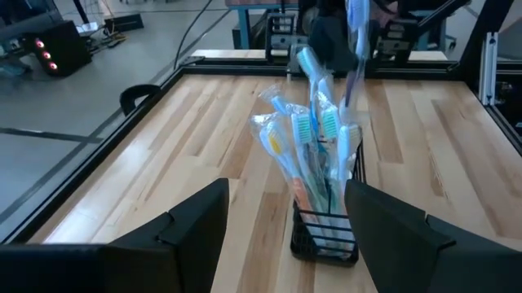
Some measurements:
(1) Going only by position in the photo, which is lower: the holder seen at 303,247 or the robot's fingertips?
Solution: the holder seen at 303,247
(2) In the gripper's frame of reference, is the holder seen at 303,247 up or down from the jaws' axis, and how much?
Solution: 16.5 cm down
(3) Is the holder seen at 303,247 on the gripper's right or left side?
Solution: right
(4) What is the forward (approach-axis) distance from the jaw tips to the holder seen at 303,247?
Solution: about 16.0 cm
